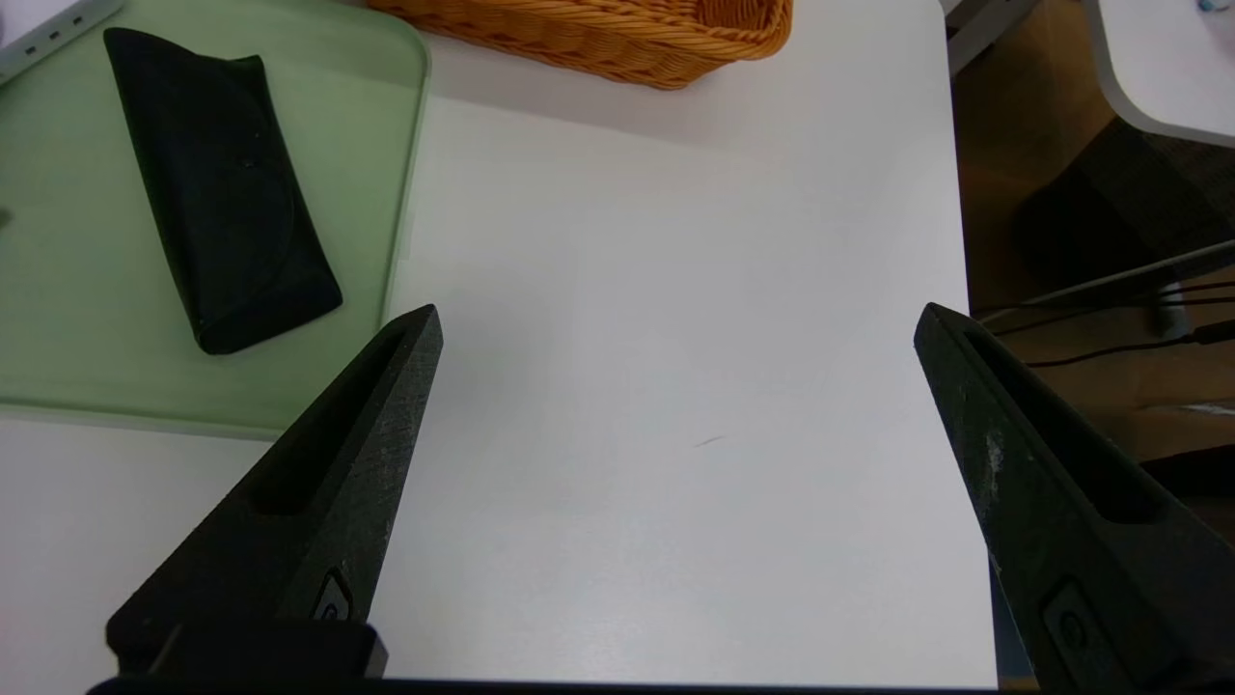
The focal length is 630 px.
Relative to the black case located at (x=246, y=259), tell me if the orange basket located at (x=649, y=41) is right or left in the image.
right
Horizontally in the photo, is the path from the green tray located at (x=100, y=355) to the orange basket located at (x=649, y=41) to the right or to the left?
right
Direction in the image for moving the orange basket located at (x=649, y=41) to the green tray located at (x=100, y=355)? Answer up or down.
down
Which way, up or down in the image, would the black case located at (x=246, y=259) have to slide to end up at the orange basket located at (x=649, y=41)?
up
